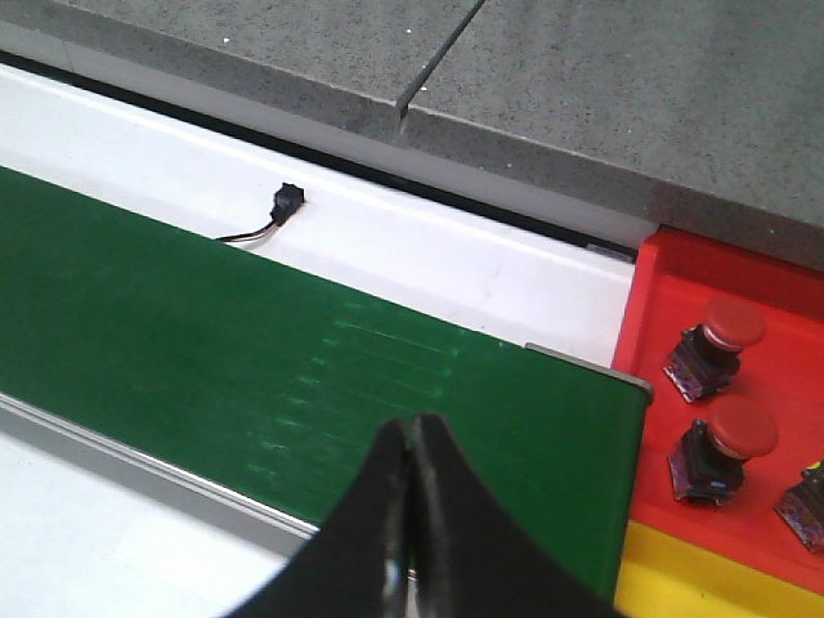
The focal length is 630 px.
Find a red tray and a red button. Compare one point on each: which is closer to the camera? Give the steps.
Red tray: at (685, 269), depth ~ 51.1 cm
Red button: at (742, 428), depth ~ 34.8 cm
Compare the depths: 34.8 < 51.1
Closer: red button
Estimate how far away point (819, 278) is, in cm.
46.8
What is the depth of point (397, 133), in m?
0.53
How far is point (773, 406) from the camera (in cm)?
44.5
